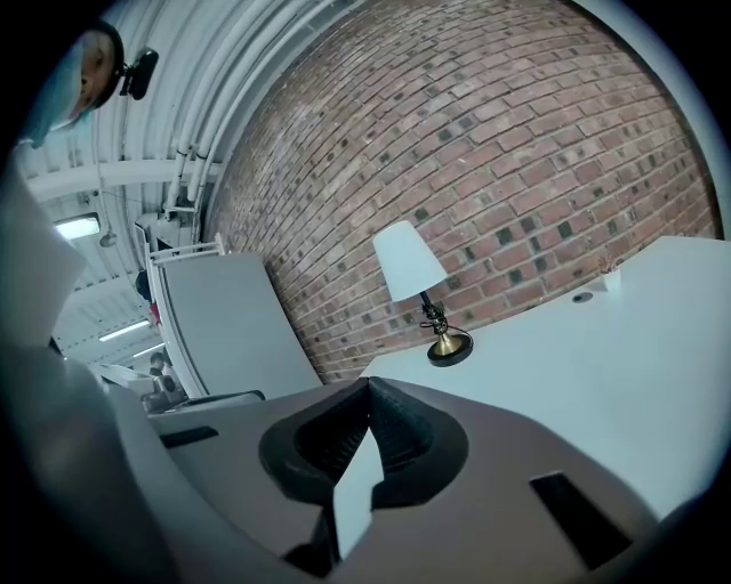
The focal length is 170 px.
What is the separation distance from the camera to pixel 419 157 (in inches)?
17.79

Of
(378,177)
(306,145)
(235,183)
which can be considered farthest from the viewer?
(235,183)

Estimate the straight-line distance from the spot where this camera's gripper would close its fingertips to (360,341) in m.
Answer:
0.66

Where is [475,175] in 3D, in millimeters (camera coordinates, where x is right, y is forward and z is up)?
(307, 395, 335)

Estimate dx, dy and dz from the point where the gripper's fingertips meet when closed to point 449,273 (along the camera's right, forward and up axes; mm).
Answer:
(257, 399, 111)

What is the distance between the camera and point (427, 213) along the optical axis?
1.614ft

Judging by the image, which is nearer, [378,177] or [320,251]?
[378,177]

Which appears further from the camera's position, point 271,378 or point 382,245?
point 271,378

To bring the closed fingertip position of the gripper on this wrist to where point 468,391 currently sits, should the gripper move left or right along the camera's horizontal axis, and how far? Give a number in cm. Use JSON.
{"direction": "right", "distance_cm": 20.8}

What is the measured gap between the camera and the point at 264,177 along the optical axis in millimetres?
797

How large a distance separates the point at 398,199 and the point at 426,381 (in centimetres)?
54.6

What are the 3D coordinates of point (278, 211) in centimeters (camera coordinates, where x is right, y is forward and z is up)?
(-46.9, 79.7, 41.8)

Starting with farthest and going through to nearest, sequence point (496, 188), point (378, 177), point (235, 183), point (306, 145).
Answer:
point (235, 183) → point (306, 145) → point (378, 177) → point (496, 188)

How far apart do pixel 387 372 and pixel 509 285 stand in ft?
1.53

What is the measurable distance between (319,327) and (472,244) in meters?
0.75

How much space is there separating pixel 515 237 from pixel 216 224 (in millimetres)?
2098

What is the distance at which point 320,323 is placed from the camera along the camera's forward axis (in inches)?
33.08

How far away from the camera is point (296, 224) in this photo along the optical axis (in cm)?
75.4

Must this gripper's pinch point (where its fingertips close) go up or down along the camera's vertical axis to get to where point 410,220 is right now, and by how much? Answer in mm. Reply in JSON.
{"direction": "up", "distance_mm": 280}

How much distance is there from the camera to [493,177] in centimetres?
37.4

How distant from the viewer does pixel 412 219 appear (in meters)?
0.52

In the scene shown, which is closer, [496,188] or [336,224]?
[496,188]

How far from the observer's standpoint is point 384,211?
55.2cm

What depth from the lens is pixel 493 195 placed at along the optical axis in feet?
1.28

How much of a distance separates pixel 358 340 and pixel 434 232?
53.5cm

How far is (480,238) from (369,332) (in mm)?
528

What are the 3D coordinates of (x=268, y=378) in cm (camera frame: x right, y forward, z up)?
(-45.2, 68.0, -39.3)
